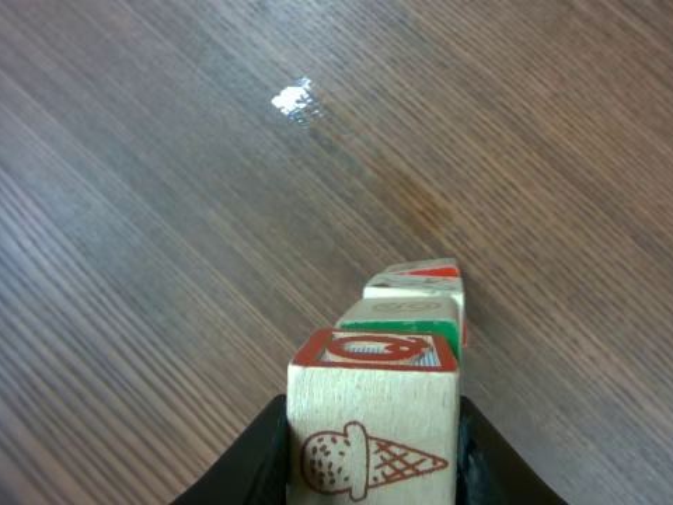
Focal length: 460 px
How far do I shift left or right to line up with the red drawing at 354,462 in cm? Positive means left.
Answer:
+0.3
